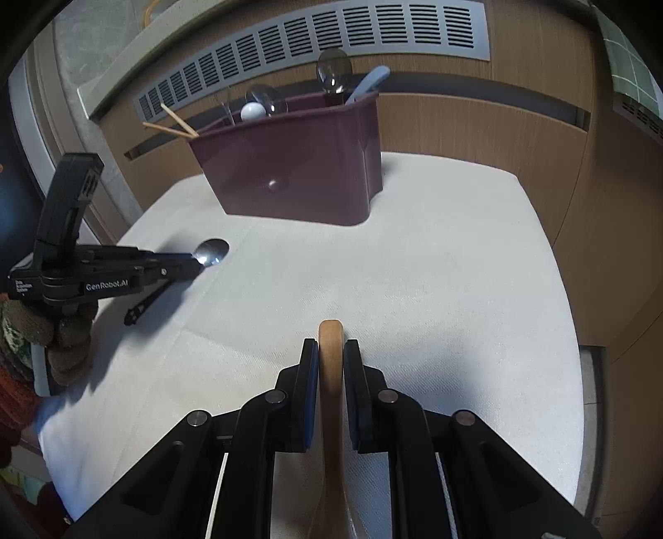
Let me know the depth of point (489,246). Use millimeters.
175
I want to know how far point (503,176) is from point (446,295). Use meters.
0.211
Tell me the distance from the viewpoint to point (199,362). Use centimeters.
15.6
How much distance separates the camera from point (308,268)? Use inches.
7.6
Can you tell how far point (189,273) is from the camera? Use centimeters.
20.7
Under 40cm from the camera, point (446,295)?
yes
